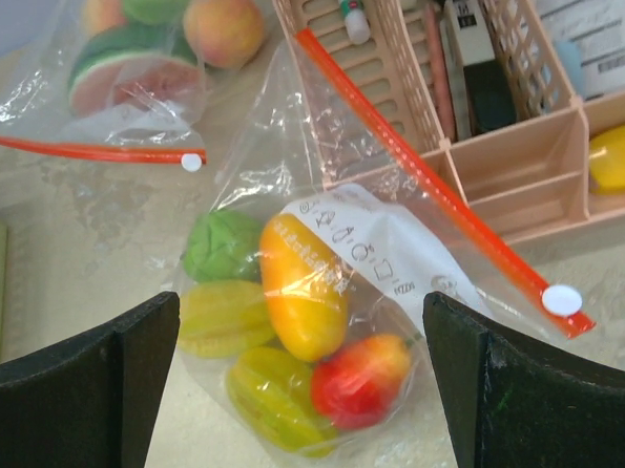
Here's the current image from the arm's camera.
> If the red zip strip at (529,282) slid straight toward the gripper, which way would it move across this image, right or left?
left
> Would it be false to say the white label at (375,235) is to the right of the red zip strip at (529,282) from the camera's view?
yes
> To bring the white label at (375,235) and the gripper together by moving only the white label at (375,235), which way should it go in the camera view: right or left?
left
